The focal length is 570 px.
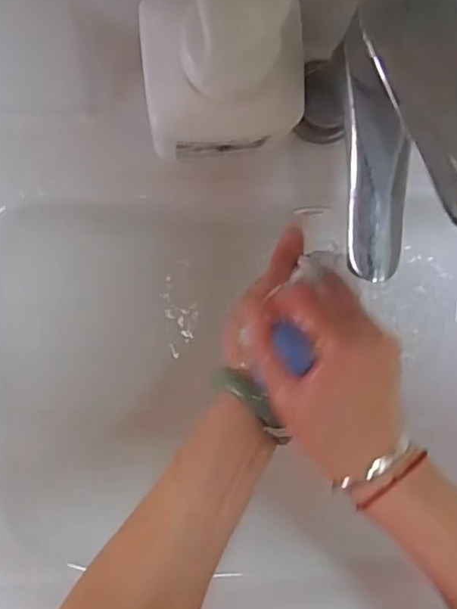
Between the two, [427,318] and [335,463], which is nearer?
[335,463]

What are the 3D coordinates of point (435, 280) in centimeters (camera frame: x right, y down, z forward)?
(18.8, -2.1, 52.6)

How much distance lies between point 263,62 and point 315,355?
0.146 meters

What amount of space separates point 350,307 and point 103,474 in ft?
0.883

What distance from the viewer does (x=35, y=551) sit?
0.419 meters

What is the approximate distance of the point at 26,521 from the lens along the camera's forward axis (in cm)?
42.1

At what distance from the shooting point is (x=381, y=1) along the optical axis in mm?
253

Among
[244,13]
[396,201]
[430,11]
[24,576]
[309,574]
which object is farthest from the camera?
[309,574]

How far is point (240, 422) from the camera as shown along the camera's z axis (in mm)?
344

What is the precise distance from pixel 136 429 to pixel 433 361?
0.281m

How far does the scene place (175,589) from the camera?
0.982ft

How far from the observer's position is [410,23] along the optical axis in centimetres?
25.4

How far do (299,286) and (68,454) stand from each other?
0.250 meters

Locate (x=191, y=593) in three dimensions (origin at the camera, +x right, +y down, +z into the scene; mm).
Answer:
(-21, 162, 307)

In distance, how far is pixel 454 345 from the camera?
1.732ft

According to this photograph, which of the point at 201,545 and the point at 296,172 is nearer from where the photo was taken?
the point at 201,545

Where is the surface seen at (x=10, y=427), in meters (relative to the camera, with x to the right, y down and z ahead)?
(-0.164, 0.093, 0.423)

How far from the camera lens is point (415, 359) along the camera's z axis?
53.9cm

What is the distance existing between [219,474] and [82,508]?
0.176 meters

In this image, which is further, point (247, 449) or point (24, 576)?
point (24, 576)

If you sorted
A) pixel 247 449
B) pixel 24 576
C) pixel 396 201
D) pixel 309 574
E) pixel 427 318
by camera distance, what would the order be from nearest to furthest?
1. pixel 396 201
2. pixel 247 449
3. pixel 24 576
4. pixel 309 574
5. pixel 427 318

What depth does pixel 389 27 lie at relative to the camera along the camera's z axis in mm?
254

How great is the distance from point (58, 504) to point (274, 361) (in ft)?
0.782
